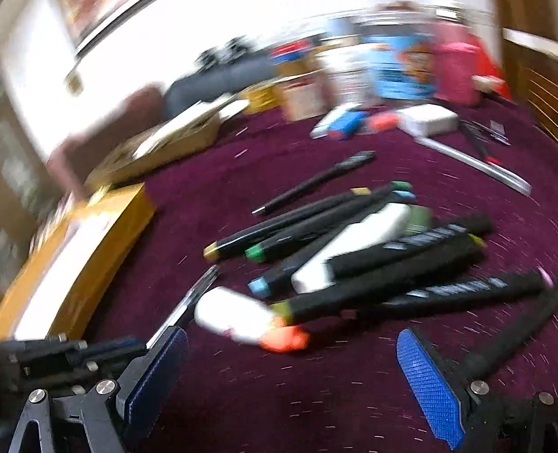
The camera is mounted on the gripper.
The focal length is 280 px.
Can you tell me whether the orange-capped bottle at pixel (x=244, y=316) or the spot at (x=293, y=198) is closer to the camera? the orange-capped bottle at pixel (x=244, y=316)
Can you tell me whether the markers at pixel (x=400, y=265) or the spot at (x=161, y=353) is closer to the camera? the spot at (x=161, y=353)
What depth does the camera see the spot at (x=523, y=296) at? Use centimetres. 12.5 centimetres
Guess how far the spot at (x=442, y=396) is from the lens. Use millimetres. 61 millimetres
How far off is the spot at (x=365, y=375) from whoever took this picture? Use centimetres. 13.3 centimetres
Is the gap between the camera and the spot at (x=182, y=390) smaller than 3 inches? no
